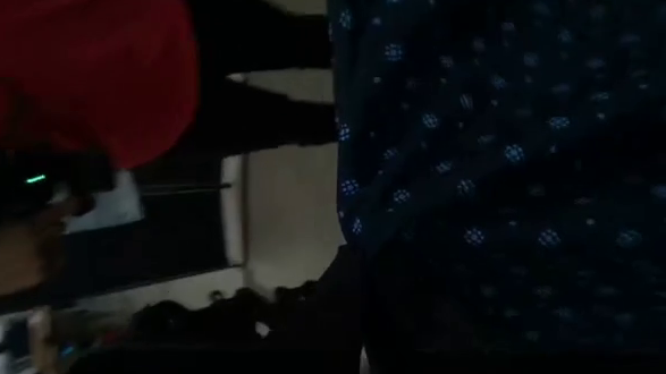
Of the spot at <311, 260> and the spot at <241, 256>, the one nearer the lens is the spot at <311, 260>.
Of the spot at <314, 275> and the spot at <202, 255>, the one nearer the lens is the spot at <314, 275>.
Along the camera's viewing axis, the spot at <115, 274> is one hundred seventy-nine centimetres out.
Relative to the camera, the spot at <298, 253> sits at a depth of one hundred seventy-three centimetres.
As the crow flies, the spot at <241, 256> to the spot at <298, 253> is sixty-three centimetres.
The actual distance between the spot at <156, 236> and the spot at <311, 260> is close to ninety-three centimetres.
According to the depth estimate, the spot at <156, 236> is one hundred ninety-eight centimetres from the camera.
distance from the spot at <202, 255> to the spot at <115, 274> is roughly forty-seven centimetres
